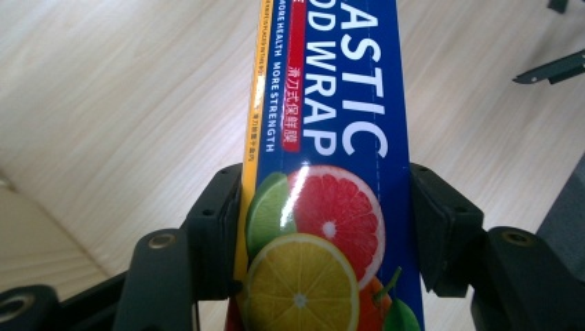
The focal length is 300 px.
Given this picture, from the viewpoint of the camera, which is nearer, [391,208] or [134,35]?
[391,208]

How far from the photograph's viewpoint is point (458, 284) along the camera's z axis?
0.076 m

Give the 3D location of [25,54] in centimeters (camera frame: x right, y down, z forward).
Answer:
(-24.7, -10.3, 27.5)

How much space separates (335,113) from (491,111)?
30.1cm

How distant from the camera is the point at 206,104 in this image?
28.8 centimetres

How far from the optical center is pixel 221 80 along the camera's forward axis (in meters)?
0.293

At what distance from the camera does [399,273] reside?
0.081 meters

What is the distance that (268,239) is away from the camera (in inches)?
3.22

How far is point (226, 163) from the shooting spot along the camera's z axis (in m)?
0.282

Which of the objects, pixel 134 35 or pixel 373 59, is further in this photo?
pixel 134 35

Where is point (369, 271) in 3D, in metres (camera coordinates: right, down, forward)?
(0.020, 0.028, 0.080)

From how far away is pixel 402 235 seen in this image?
0.085 m

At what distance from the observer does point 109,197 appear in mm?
266

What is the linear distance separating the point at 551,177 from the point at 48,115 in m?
0.499

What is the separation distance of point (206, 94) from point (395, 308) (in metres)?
0.262

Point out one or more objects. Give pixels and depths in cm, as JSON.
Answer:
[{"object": "box", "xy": [330, 207], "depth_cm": 8.4}]

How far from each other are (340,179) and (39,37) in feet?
1.112

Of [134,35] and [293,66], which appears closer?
[293,66]
